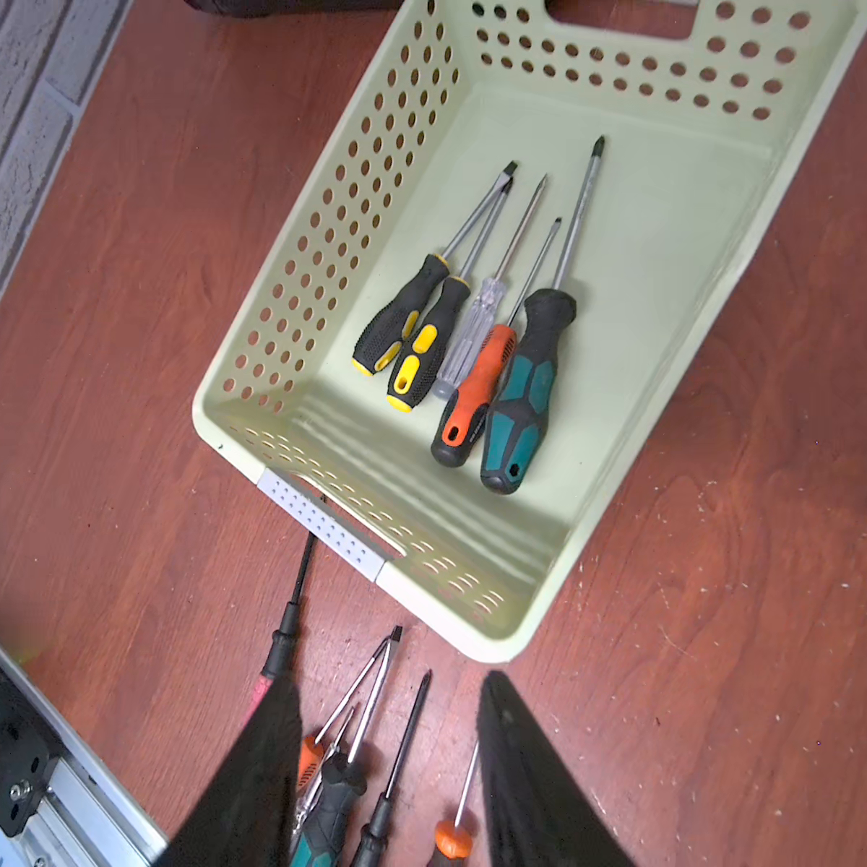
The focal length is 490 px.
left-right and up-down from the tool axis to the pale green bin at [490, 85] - Right: 6.1 centimeters and up: 13.6 centimeters
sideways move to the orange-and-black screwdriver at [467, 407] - Right: 3.7 centimeters
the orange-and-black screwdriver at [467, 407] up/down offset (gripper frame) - Down: 2.7 centimeters
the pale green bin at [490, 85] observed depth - 33.7 centimeters
